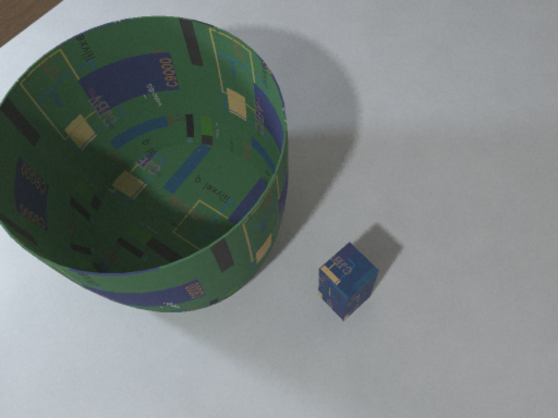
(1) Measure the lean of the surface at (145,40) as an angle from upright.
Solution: Roughly 1°
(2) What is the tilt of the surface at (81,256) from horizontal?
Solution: Roughly 78°
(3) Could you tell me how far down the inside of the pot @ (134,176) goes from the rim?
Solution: Roughly 188 millimeters
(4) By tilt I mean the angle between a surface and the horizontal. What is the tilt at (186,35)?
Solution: Roughly 89°
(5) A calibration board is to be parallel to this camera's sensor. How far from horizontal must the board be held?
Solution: Roughly 26°
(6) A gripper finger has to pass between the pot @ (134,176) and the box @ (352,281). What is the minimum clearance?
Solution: Roughly 53 millimeters
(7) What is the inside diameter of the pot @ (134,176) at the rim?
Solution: Roughly 251 millimeters
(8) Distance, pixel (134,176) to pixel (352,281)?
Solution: Roughly 309 millimeters
